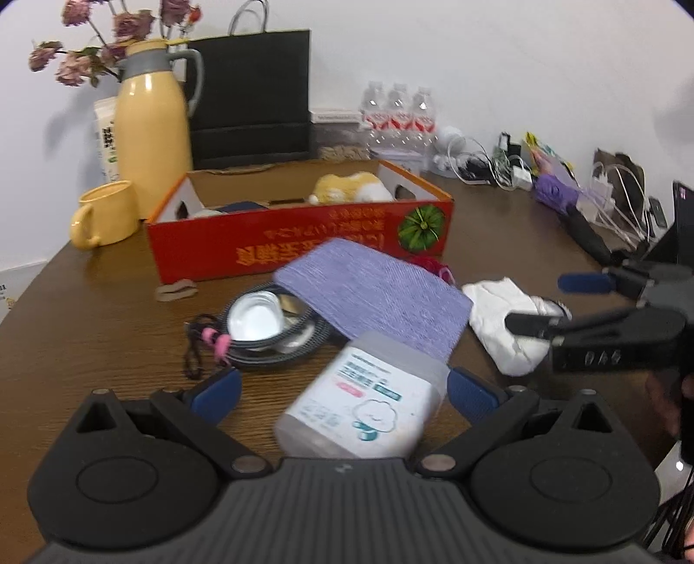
The distance from the camera to the black bag @ (251, 95) is 21 in.
The distance between the lens and the red cardboard box @ (299, 243) is 13 in.
As far as I can tell, the mug @ (104, 214) is 14 in from the camera.
The Euclidean distance from the yellow-white plush toy @ (347, 189) to the white lid @ (256, 321) measures 11 in.
Between the white lid @ (256, 321) and the yellow-white plush toy @ (347, 189), the one more in the foreground is the white lid.
Relative to the camera, the yellow flask @ (152, 121) sits at a depth of 16 in.
Relative to the camera, pixel (272, 420) sits at a depth of 7 in.
The distance between the lens and the purple cloth @ (377, 295) is 10 in.
